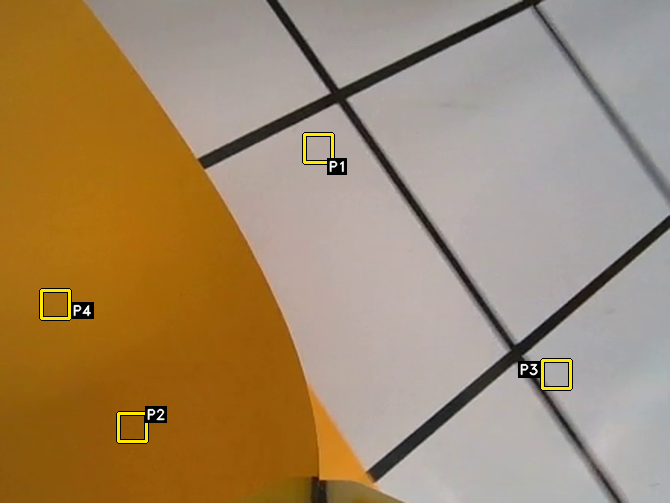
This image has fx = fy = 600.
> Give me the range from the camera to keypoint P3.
The distance from the camera to keypoint P3 is 194mm.
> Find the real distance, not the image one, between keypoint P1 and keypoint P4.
The vector from keypoint P1 to keypoint P4 has a length of 90mm.
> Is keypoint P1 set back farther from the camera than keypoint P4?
Yes
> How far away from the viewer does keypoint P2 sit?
The distance from the camera to keypoint P2 is 144mm.
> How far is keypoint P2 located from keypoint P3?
The real-world distance between keypoint P2 and keypoint P3 is approximately 131mm.
